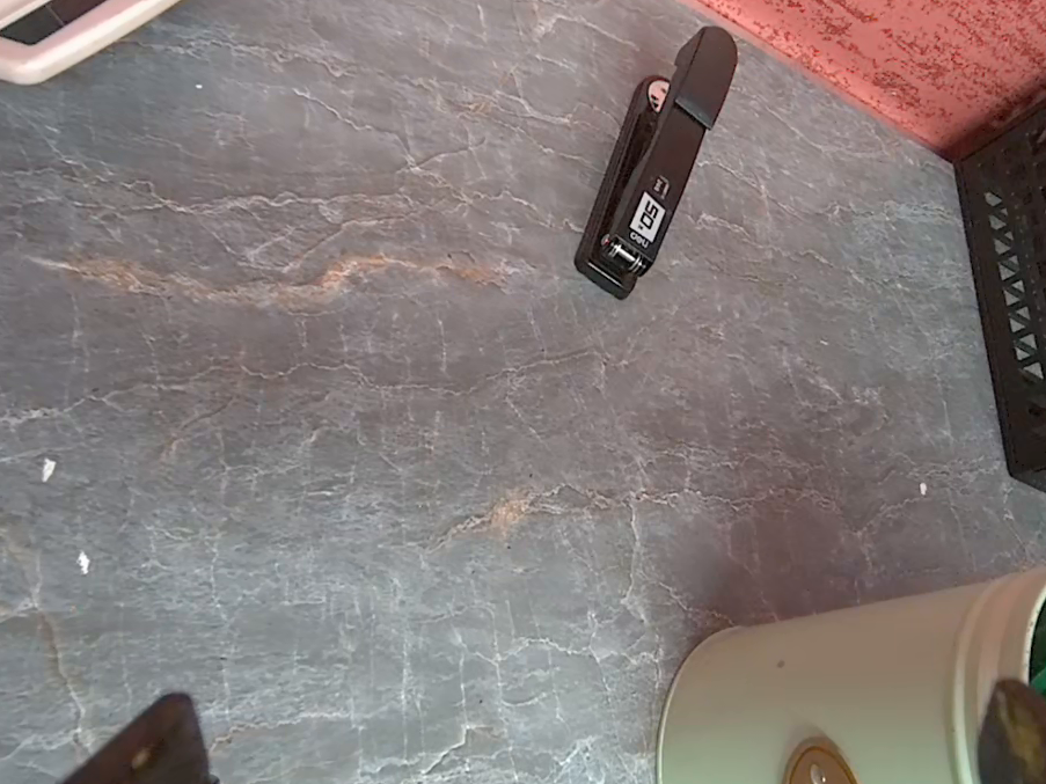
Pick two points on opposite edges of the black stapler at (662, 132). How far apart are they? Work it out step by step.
Real size ≈ 14.6 cm
Edges: (598, 283), (709, 26)
Apparent size = √((709 − 598)² + (283 − 26)²) = 280 px
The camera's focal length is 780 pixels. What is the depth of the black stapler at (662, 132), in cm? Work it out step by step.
Distance from the camera = focal length × real size / apparent size = 780 × 14.6 / 280 = 40.7 cm
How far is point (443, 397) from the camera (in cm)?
31.9
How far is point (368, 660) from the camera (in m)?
0.27
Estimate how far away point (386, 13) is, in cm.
38.6
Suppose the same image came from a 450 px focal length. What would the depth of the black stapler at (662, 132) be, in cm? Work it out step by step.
Distance from the camera = focal length × real size / apparent size = 450 × 14.6 / 280 = 23.5 cm
